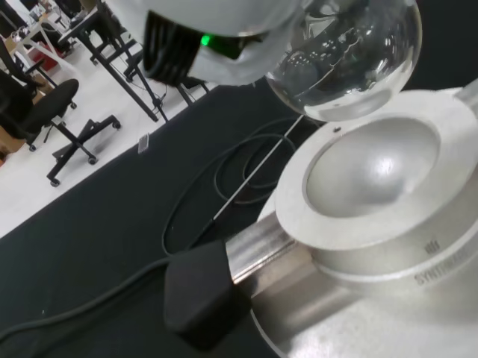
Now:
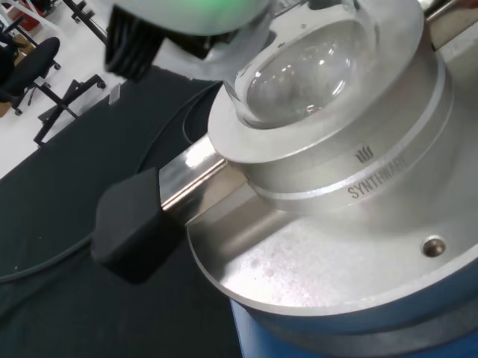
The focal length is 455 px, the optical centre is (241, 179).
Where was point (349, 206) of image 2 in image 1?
[414, 291]
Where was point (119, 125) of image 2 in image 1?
[148, 175]
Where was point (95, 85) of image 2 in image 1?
[111, 125]
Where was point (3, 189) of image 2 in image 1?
[29, 232]
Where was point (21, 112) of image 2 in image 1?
[35, 148]
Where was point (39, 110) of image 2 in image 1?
[54, 147]
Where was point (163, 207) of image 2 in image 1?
[234, 281]
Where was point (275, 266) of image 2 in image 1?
[344, 344]
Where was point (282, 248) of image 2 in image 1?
[350, 327]
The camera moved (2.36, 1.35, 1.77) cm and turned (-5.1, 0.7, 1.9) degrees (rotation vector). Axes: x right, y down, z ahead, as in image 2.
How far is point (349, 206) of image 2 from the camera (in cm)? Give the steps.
Match in image 1: (414, 291)
Lens distortion: small
Corrected for the turn = (414, 291) rotated by (5.1, -0.7, -1.9) degrees = (408, 243)
Parallax in x = 408 - 349 = 59 px
Pixels from centre = 408 - 241 = 167 px
Depth = (focal length * move right - pixels from centre * move ahead) / parallax = (455 * 2.36 - 167 * 1.77) / 59 = (1073.8 - 295.59) / 59 = 778.21 / 59 = 13.2 cm
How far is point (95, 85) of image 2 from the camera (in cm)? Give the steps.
Match in image 1: (111, 125)
Lens distortion: small
Corrected for the turn = (111, 125) rotated by (5.1, -0.7, -1.9) degrees = (101, 88)
Parallax in x = 101 - 95 = 6 px, too small to triangulate
Depth by eye ~ 324.7 cm
